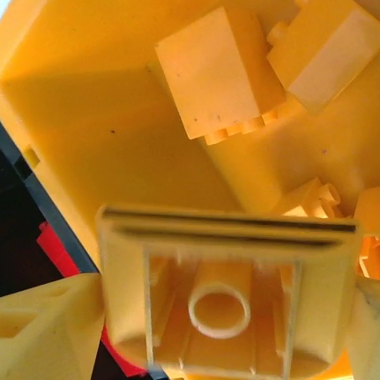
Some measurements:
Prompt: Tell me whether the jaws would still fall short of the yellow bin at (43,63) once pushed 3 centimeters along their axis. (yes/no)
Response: Yes

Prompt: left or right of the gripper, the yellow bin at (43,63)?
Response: Left

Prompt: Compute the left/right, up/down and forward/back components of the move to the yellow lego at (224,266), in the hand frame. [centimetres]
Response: Right by 0.0 centimeters, up by 2.1 centimeters, back by 1.2 centimeters

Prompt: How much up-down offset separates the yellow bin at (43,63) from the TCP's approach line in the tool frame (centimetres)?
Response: Up by 5.2 centimeters

